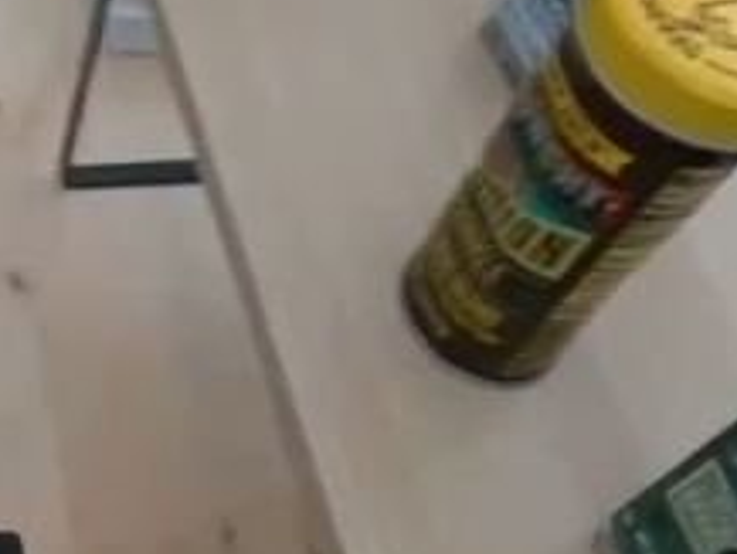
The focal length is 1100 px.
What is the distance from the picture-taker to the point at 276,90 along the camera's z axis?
1.102ft

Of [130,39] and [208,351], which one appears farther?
[130,39]

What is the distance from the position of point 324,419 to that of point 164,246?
0.222 meters

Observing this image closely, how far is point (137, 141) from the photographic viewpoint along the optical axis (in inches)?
19.86

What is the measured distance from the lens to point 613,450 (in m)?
0.299

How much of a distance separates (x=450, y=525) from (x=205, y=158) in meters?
0.125

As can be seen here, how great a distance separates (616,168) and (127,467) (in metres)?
0.242

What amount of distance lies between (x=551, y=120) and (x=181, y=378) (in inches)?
9.37

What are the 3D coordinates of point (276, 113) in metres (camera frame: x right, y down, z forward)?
(-0.028, -0.047, 0.330)

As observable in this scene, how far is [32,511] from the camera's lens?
1.261 feet

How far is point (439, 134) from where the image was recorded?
1.146ft

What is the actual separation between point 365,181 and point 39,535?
17.6cm

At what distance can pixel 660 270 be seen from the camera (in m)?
0.347

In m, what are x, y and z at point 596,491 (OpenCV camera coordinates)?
(0.059, 0.056, 0.290)

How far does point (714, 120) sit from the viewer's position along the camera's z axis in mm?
221

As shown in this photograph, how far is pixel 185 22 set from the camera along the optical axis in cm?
34.1

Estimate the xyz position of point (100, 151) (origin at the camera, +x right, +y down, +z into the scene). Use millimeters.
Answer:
(-121, -56, 494)

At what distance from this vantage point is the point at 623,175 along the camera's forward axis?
9.29 inches

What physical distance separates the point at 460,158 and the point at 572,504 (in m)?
0.115
